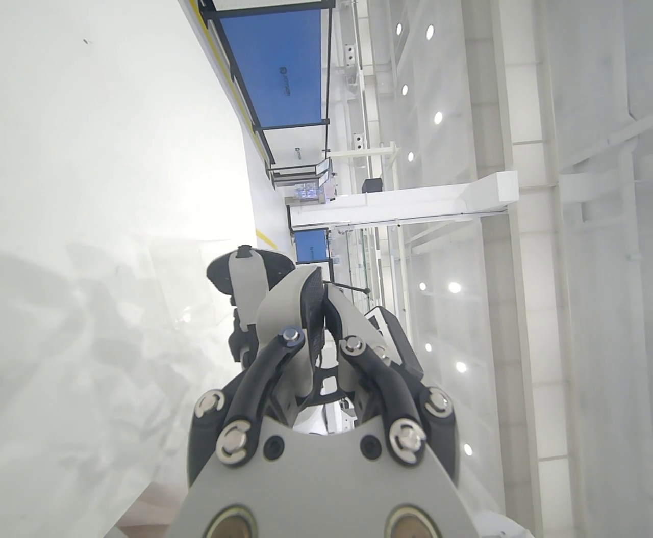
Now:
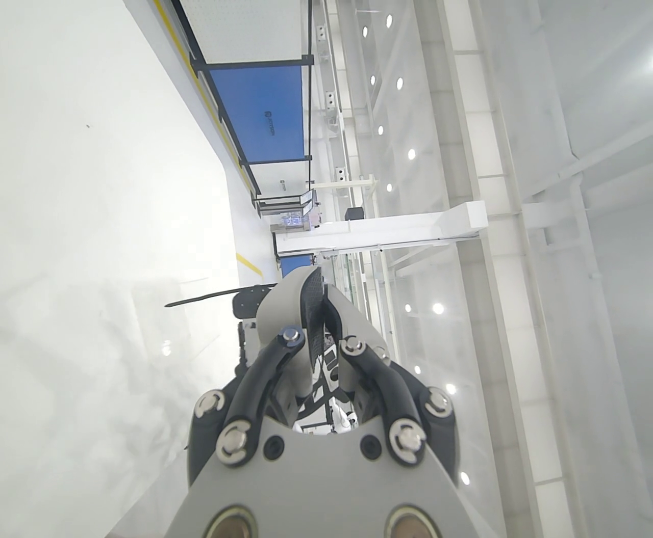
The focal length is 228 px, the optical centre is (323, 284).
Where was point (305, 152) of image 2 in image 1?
[322, 116]
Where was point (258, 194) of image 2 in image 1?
[272, 164]
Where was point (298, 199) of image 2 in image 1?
[313, 169]
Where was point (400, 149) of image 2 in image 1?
[425, 112]
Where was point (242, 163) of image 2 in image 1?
[255, 129]
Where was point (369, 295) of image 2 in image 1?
[383, 273]
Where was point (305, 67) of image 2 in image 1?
[325, 13]
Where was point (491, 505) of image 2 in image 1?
[493, 477]
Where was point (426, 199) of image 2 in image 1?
[451, 169]
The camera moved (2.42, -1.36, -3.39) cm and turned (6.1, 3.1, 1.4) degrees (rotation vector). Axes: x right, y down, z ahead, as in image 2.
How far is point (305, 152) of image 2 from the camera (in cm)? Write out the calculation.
Match in image 1: (322, 116)
Lens distortion: small
Corrected for the turn = (322, 116) rotated by (-6.1, -3.1, -1.4) degrees = (307, 151)
Shift in x = 307 - 305 = 2 px, too small to triangulate
Depth by eye ≈ 295.5 cm
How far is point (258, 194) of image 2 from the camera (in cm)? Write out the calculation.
Match in image 1: (272, 164)
Lens distortion: small
Corrected for the turn = (272, 164) rotated by (-6.1, -3.1, -1.4) degrees = (259, 193)
Shift in x = 259 - 258 = 1 px, too small to triangulate
Depth by eye ≈ 363.3 cm
